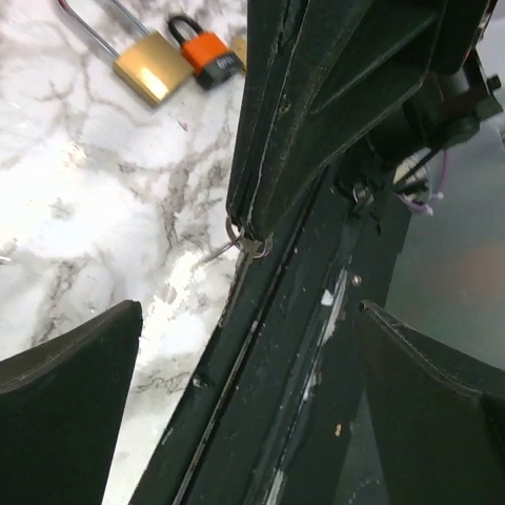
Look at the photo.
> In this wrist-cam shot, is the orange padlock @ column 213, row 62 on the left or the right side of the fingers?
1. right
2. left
2
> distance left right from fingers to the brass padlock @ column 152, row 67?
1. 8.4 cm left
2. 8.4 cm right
1
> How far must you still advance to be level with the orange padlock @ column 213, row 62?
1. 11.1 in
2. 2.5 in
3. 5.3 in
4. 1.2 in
1
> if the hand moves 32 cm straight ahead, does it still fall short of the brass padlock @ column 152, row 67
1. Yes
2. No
2
